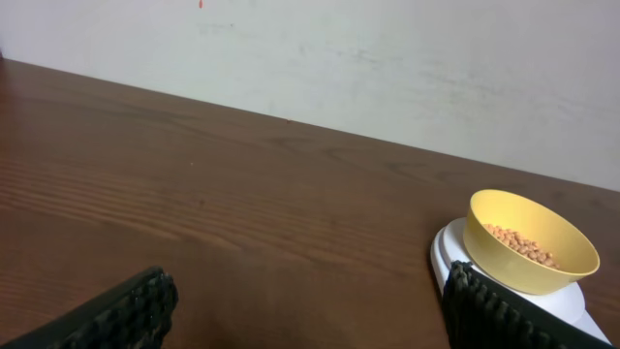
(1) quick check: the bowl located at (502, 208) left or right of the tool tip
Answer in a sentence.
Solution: Relative to the end effector, the bowl located at (502, 208) falls on the right.
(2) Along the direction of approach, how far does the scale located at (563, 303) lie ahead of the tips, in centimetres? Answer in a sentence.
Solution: Along the gripper's pointing direction, the scale located at (563, 303) lies ahead of the fingertips by 14.0 centimetres.
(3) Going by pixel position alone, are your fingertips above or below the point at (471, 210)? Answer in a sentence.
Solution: In the camera image, the fingertips are below the point at (471, 210).
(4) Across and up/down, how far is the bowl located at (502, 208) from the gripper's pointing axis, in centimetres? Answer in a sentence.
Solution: The in-plane displacement from the gripper axis to the bowl located at (502, 208) amounts to 21.5 centimetres right and 11.8 centimetres down.
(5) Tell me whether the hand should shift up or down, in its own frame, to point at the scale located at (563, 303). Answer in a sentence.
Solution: In the gripper's own frame, the vertical direction toward the scale located at (563, 303) is down.
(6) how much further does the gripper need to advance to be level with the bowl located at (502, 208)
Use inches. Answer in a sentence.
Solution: The fingertips would draw even with the bowl located at (502, 208) after a forward move of 9.1 inches.
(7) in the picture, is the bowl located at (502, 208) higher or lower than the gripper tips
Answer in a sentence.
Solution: The bowl located at (502, 208) is higher in the picture.
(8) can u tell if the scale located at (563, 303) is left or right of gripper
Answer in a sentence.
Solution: In the photo, the scale located at (563, 303) is found to the right of the gripper.
